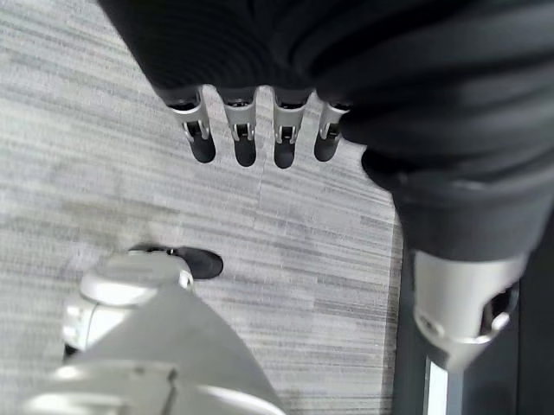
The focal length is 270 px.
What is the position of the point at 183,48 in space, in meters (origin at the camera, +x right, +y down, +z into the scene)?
(-0.025, -0.044, 0.070)

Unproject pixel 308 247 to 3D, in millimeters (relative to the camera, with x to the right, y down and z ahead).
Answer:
(68, 68, 699)

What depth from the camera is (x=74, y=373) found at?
0.137 meters

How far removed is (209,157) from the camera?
183 mm

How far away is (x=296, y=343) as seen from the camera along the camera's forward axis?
65.0 centimetres

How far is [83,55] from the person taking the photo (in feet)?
1.835

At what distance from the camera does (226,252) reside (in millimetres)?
614

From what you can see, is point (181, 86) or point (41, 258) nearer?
point (181, 86)

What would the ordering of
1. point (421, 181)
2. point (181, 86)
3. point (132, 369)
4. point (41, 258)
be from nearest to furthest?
point (421, 181), point (181, 86), point (132, 369), point (41, 258)

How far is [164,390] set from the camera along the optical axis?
0.447 feet

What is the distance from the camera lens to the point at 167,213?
0.576 metres

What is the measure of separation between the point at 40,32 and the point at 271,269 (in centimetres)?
68.5

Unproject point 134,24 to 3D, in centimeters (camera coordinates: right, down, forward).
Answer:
(-3.5, -4.6, 6.4)

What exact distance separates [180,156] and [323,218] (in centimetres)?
38.6

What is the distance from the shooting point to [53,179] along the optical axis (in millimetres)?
509

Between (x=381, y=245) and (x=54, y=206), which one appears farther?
(x=381, y=245)

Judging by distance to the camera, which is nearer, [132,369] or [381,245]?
[132,369]

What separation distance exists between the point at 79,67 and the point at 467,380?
3.672 ft

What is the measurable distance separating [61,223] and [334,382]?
694mm

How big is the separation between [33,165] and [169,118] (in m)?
0.266

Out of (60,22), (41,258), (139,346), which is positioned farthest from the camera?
(60,22)

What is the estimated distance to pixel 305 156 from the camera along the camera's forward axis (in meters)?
0.737

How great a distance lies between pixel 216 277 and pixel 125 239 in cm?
19.6
